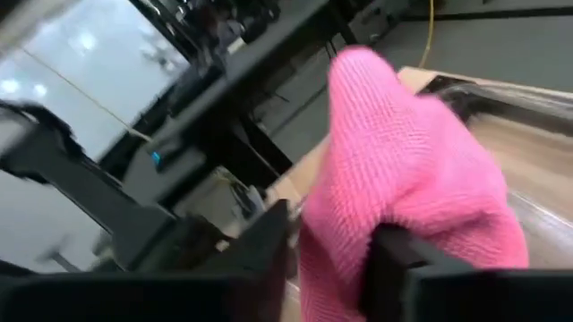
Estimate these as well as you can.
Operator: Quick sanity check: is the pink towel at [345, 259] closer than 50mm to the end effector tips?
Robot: Yes
